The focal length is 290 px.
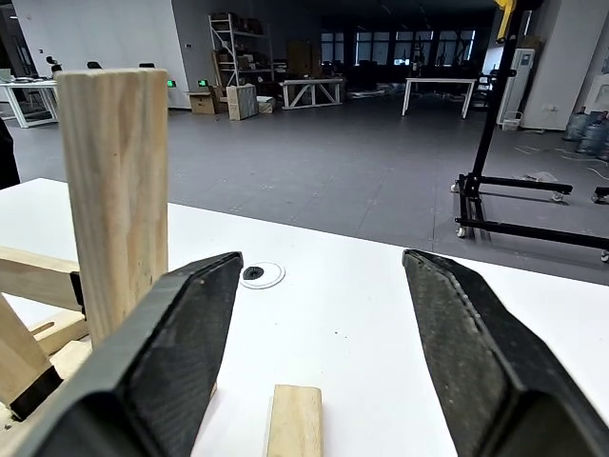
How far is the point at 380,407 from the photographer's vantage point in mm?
228

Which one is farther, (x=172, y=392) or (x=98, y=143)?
(x=98, y=143)

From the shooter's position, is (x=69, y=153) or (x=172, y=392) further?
(x=69, y=153)

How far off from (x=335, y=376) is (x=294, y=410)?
5.5 cm

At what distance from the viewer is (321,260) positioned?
0.401m

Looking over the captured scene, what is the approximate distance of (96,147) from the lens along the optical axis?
0.103 m

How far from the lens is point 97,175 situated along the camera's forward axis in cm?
10.8

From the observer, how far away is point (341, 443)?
0.680ft

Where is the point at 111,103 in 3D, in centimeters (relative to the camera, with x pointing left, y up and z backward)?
(7.0, 4.9, -10.1)

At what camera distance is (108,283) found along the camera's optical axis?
0.130 meters

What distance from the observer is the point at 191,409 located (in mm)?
68

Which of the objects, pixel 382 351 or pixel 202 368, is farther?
pixel 382 351

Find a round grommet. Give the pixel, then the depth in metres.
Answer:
(259, 274), 0.378 metres

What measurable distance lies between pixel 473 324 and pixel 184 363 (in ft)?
0.206

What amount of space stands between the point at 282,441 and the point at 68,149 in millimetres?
197

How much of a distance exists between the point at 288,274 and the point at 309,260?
4.1 centimetres

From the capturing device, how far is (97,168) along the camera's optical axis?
0.352 feet

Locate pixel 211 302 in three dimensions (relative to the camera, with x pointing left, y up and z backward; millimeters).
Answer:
(27, -16, -77)
